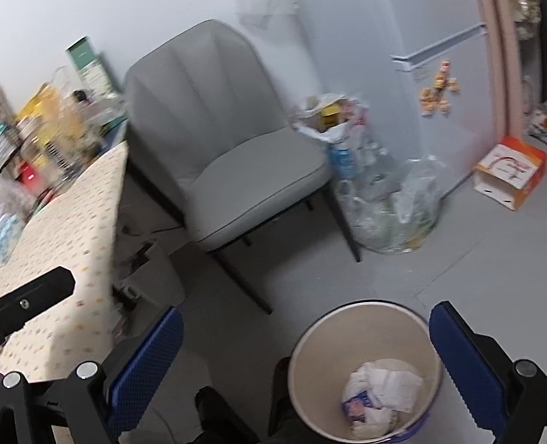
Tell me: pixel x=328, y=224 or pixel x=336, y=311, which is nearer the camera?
Pixel x=336, y=311.
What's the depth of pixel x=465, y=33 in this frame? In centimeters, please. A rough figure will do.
70 centimetres.
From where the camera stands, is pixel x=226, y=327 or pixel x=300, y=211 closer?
Pixel x=226, y=327.
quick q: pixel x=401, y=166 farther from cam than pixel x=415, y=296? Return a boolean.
True
